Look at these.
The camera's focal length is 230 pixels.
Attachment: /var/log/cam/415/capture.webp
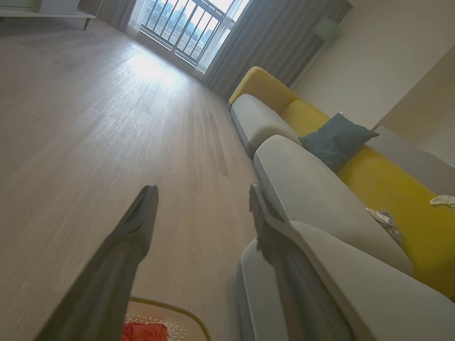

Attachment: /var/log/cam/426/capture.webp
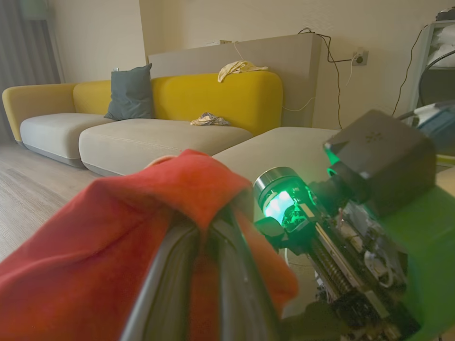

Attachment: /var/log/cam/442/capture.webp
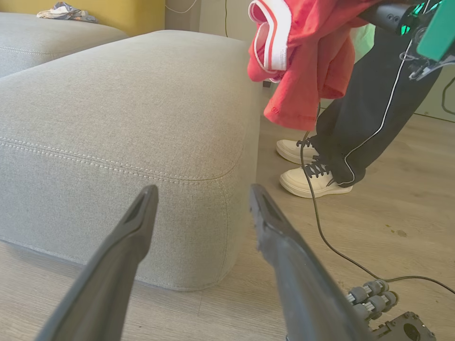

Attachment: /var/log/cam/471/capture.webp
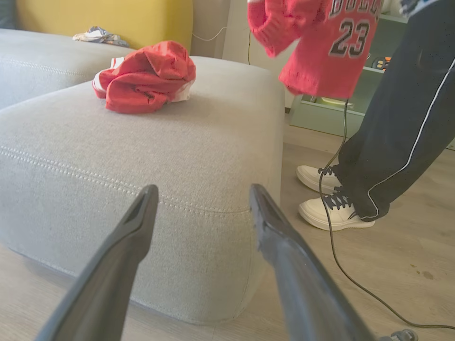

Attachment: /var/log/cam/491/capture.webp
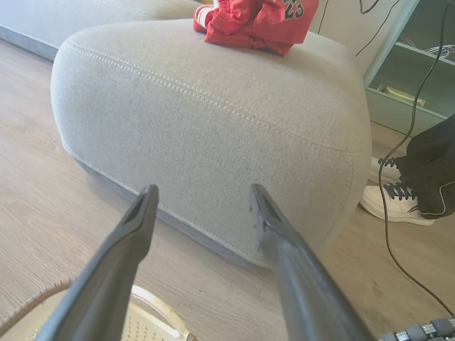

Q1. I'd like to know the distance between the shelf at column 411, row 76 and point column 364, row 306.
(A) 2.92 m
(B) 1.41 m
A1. (B)

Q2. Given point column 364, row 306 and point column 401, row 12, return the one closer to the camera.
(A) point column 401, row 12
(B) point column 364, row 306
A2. (B)

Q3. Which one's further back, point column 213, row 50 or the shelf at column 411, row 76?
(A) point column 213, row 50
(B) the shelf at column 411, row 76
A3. (B)

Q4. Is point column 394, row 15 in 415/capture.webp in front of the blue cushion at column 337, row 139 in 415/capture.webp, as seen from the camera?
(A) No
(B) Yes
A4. (A)

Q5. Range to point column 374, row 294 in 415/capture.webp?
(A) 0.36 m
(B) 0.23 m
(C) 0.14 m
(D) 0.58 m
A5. (D)

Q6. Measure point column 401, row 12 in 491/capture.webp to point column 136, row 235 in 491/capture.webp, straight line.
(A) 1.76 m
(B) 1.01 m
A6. (A)

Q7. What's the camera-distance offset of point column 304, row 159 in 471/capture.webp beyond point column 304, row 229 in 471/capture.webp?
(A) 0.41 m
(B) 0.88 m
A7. (A)

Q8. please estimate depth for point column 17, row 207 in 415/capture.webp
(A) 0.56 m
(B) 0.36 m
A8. (A)

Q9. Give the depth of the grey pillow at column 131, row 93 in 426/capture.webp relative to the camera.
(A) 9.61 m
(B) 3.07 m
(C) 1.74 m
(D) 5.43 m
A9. (C)

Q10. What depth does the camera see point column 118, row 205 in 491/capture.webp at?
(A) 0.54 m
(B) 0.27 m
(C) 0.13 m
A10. (A)

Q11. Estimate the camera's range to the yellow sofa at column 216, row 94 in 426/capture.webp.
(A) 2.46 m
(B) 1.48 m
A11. (B)

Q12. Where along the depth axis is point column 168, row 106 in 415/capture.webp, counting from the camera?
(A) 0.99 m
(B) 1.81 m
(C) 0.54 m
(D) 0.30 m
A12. (B)

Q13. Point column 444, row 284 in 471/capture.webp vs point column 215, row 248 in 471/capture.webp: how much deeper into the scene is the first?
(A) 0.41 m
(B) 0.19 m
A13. (A)

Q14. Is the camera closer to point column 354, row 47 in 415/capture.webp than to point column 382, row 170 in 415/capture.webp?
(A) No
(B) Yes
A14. (A)

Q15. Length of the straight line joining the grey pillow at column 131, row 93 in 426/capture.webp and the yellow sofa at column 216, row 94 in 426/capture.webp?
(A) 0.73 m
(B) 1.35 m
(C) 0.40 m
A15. (A)

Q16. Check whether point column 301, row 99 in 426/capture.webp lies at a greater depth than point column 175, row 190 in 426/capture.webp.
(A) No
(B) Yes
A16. (B)

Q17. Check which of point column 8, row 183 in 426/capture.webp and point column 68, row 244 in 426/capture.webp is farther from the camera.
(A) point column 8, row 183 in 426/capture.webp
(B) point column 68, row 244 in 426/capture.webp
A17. (A)

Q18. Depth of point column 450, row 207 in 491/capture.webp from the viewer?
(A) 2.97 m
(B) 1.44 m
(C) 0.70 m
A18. (C)

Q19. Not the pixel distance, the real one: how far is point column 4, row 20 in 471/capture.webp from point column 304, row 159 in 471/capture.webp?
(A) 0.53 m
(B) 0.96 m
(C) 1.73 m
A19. (C)

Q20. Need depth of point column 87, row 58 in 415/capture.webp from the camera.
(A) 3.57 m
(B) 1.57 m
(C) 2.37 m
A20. (B)

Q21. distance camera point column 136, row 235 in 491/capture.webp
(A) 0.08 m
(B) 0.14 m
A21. (A)

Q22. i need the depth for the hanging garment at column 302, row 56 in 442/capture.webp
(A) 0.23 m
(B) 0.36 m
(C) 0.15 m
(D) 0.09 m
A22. (A)

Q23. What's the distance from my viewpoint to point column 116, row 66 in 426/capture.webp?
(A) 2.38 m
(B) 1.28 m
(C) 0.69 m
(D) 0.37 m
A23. (A)

